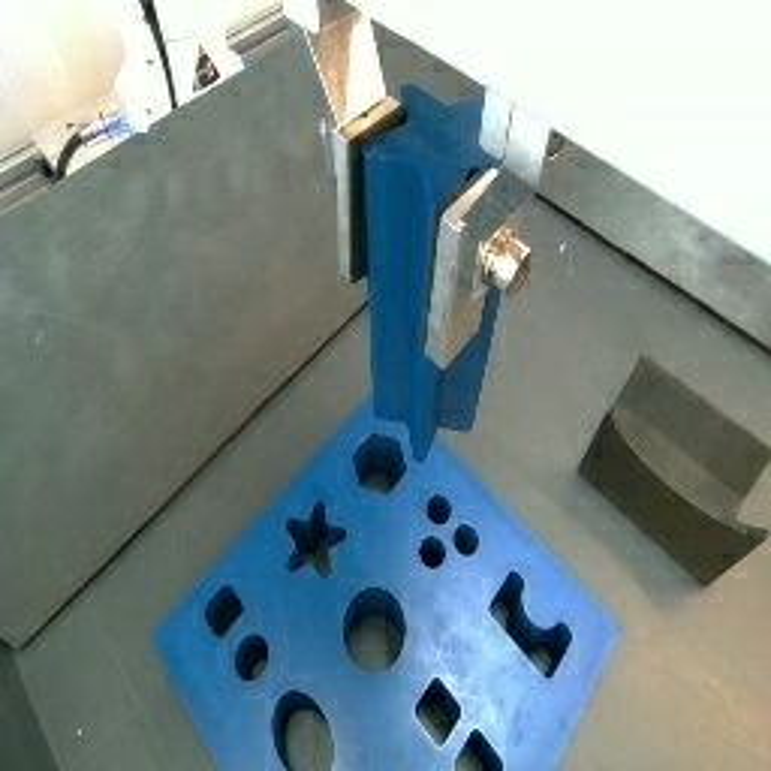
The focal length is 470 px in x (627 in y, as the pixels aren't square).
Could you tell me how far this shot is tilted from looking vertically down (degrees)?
37 degrees
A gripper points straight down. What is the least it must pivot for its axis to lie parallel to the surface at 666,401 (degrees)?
74 degrees
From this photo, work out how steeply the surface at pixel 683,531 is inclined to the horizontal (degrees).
89 degrees
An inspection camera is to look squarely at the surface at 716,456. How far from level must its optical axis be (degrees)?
67 degrees
